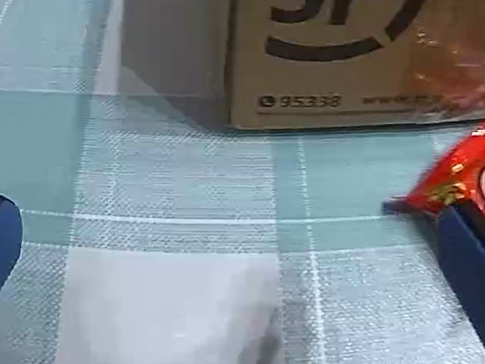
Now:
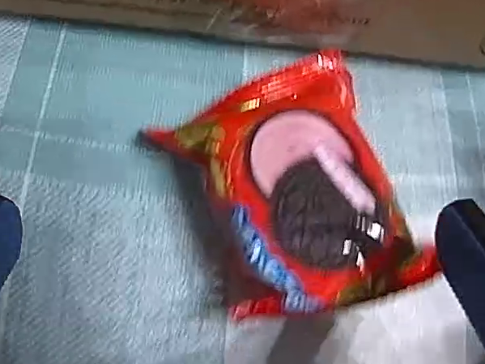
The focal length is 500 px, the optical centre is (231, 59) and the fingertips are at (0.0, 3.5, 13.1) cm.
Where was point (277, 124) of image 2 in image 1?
out of view
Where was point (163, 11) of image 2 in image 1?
[386, 111]
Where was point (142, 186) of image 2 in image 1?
[398, 240]
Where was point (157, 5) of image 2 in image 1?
[383, 107]
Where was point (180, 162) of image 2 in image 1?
[419, 216]
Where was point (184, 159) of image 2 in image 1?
[423, 213]
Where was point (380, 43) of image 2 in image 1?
out of view
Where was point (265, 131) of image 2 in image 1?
out of view
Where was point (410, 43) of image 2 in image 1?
out of view
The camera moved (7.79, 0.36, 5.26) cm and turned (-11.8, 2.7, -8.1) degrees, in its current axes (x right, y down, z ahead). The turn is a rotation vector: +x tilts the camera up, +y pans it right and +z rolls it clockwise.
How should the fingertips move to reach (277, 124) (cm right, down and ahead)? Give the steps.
Match in image 1: out of view, so can't triangulate
Depth by eye ≈ 13.8 cm
Right of the camera = (x − centre x) × depth / focal length = (277 − 231) × 13.8 / 500 = 1.3 cm
Down from the camera = (y − centre y) × depth / focal length = (124 − 59) × 13.8 / 500 = 1.8 cm
From the fingertips = (right, down, depth) − fingertips = (1.3, 1.8, 13.8) − (0.0, 3.5, 13.1) = (1.3, -1.7, 0.7) cm
Between the fingers? maybe
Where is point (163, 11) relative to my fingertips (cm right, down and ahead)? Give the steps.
Match in image 1: (386, 111)
Lens distortion: small
Corrected for the turn = (386, 111) rotated by (11.8, -2.7, 8.1) degrees = (358, 27)
Shift in x = 358 − 163 = 195 px
Pixels from centre = 358 − 231 = 127 px
Depth = (focal length × move right − pixels from centre × move ahead) / shift = (500 × 7.79 − 127 × 5.26) / 195 = (3895 − 668.02) / 195 = 3226.98 / 195 = 16.5 cm
Right of the camera = (x − centre x) × depth / focal length = (163 − 231) × 16.5 / 500 = -2.2 cm
Down from the camera = (y − centre y) × depth / focal length = (11 − 59) × 16.5 / 500 = -1.6 cm
From the fingertips = (right, down, depth) − fingertips = (-2.2, -1.6, 16.5) − (0.0, 3.5, 13.1) = (-2.2, -5.1, 3.4) cm
Between the fingers? no
